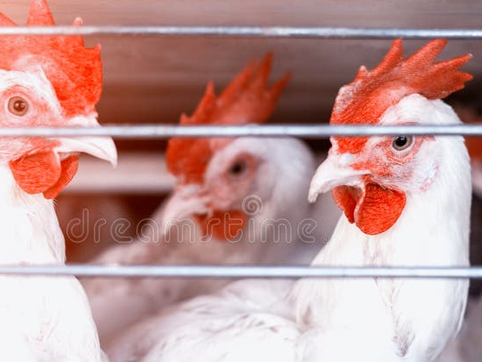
the depth at the chicken at pixel (220, 207)? Reply in plain English. 0.544 meters from the camera.
